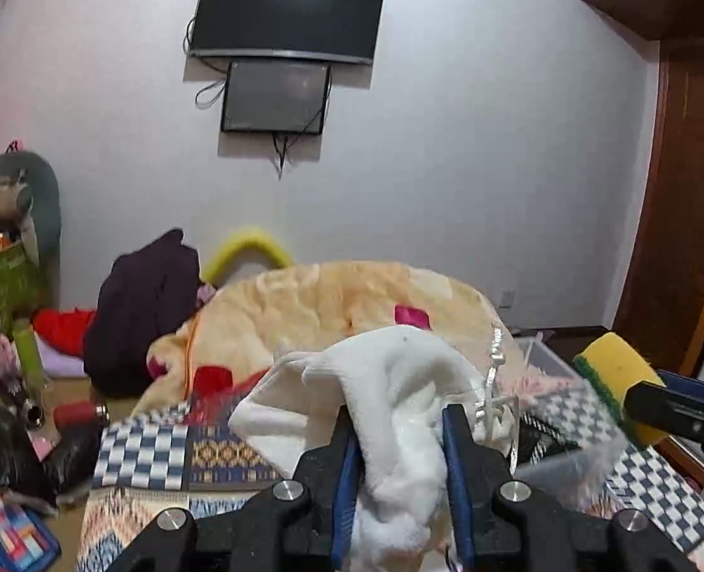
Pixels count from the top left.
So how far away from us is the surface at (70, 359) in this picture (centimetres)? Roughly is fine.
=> Around 82 centimetres.
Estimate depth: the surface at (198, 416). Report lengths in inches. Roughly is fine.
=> It's about 16 inches away.
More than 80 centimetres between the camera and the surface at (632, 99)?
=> yes
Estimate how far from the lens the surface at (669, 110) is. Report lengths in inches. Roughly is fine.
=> About 62 inches.
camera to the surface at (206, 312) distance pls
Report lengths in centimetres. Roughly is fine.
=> Roughly 82 centimetres from the viewpoint.
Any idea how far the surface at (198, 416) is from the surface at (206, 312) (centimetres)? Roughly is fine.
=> They're about 44 centimetres apart.
